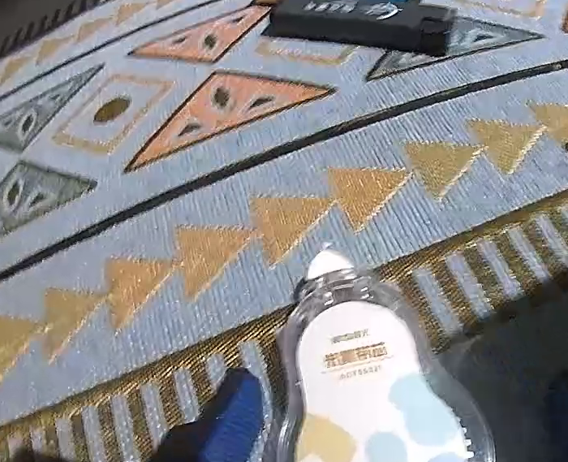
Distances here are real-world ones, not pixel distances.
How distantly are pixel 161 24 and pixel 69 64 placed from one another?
55mm

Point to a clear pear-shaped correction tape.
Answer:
(378, 420)

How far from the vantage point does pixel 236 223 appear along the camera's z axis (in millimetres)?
159

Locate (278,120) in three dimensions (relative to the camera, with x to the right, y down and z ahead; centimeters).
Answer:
(-0.3, -4.1, 18.4)

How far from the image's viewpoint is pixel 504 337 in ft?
0.393

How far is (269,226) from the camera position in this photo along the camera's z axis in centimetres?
15.6

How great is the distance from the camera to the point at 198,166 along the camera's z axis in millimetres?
178

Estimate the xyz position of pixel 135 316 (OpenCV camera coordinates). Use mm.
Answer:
(-46, 25, 147)

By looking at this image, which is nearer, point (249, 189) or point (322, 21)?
point (249, 189)

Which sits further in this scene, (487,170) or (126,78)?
(126,78)

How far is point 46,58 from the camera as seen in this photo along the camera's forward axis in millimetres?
257

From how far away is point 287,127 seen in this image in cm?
18.0

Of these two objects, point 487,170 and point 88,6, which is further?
point 88,6

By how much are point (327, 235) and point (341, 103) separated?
0.060 metres

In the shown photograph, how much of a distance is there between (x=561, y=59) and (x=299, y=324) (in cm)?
15.8

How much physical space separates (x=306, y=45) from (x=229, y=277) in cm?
11.6

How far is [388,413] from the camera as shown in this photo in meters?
0.102

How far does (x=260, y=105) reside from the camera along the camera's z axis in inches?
7.50
